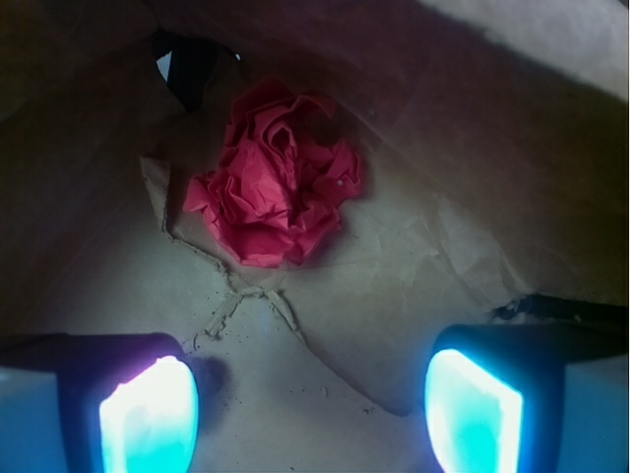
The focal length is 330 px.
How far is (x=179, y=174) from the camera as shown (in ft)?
0.44

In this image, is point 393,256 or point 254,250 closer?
point 254,250

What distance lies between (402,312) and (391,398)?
0.108ft

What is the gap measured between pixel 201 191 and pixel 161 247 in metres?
0.05

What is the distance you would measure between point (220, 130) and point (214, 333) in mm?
88

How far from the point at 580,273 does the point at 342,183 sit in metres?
0.08

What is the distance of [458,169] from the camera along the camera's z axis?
0.344 ft

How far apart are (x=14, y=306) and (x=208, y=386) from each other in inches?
3.72

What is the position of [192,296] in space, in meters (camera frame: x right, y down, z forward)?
(-0.046, 0.023, 0.138)

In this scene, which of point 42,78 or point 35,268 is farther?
point 35,268

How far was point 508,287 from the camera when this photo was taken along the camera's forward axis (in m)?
0.11

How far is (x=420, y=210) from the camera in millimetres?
135

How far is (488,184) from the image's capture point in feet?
0.32

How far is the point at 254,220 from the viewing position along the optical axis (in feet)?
0.35

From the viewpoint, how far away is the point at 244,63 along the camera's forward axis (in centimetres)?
12.3

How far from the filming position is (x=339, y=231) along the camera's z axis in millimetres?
140

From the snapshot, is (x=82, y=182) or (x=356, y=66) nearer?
(x=356, y=66)

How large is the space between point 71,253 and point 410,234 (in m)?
0.15

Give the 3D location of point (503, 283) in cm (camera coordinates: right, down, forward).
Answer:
(7.4, 1.5, 11.5)

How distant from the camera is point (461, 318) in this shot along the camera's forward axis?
0.415 ft

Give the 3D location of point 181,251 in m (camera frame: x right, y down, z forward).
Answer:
(-0.052, 0.005, 0.142)
